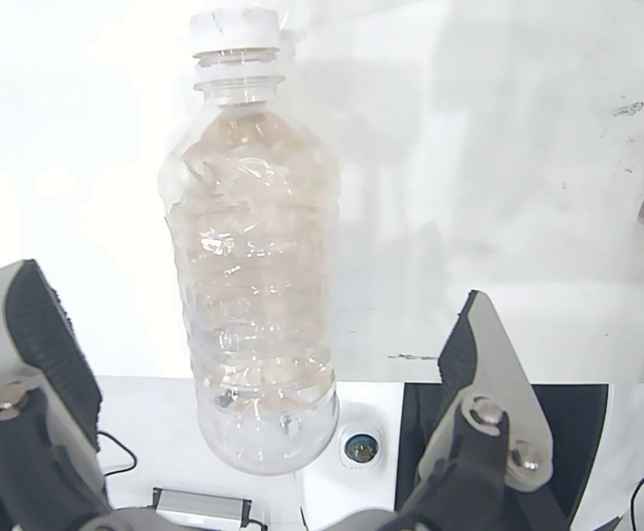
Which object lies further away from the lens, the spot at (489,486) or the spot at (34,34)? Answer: the spot at (34,34)
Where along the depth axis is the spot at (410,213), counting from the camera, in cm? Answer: approximately 20 centimetres
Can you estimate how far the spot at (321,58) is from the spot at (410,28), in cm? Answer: approximately 4 centimetres
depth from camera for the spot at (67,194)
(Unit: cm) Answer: approximately 18 centimetres
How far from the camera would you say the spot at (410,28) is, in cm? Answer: approximately 17 centimetres
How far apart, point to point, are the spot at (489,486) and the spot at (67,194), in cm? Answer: approximately 20 centimetres
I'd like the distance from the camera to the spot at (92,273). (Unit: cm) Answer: approximately 20 centimetres
